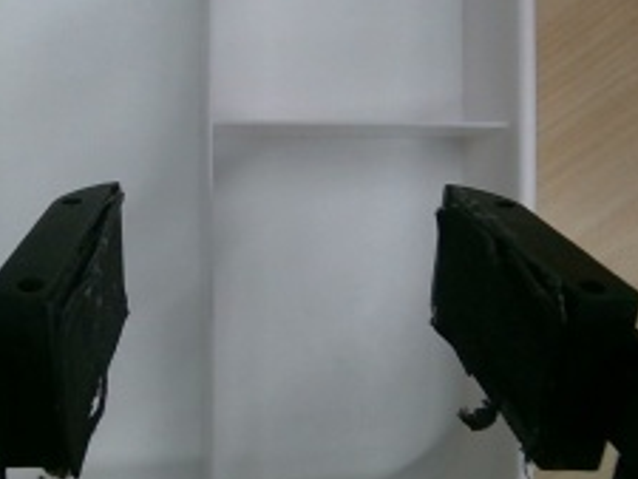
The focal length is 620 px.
[request] What is the distance between the spot at pixel (310, 355) and the spot at pixel (174, 111), measured point to point (inches)? Leave out the unit.
[reply] 3.1
[request] How far would I have to move to get from the spot at pixel (233, 7) to the spot at pixel (336, 378) in a straight line (inches)? Leave out the unit.
[reply] 4.3
[request] So how far is the spot at pixel (321, 276) from the spot at pixel (423, 63) (inches)? Leave out the unit.
[reply] 2.6
[request] So how far away from us is the spot at pixel (310, 355) in this picture (inches)? Leave out the unit.
[reply] 7.0
[request] Range to the spot at pixel (276, 330) (inches)? Leave out the unit.
[reply] 6.9
[request] Tell me the distance from the camera to the spot at pixel (336, 378). Measure in inches. Leave out the unit.
[reply] 7.1
